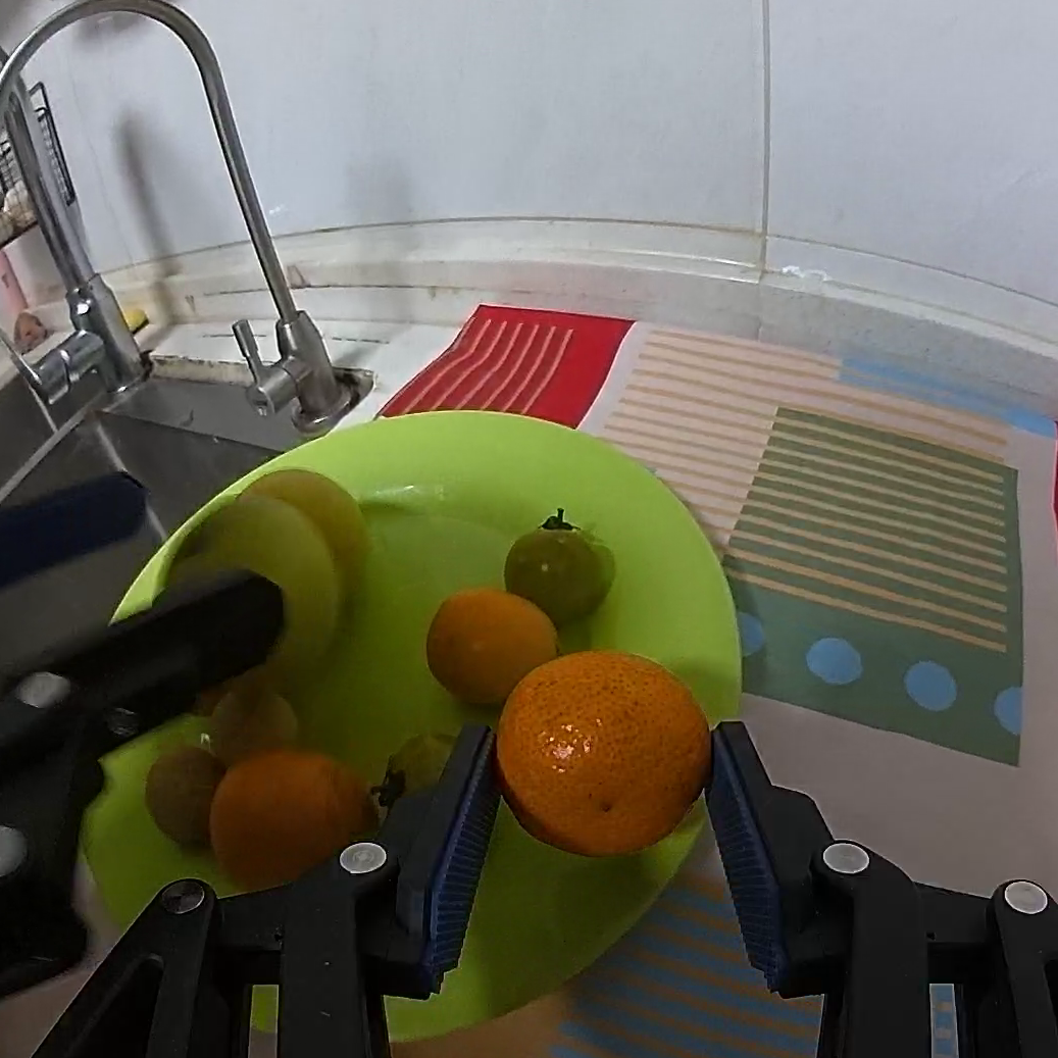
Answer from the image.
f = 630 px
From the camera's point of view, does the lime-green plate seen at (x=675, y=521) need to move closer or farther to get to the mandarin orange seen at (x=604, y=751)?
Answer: closer
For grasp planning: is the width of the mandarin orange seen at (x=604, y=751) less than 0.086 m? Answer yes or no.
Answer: yes
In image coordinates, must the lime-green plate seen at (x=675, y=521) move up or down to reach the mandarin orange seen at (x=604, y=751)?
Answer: down
